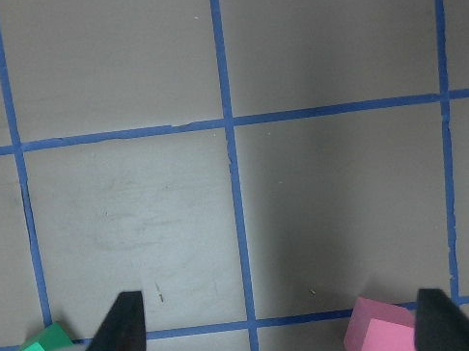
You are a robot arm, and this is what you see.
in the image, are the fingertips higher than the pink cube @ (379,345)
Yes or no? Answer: Yes
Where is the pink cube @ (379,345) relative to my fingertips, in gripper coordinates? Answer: 12.0 centimeters right; 18.6 centimeters down; 28.2 centimeters forward
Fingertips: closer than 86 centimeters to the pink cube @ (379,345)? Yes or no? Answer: Yes
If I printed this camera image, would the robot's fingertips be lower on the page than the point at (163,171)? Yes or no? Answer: Yes
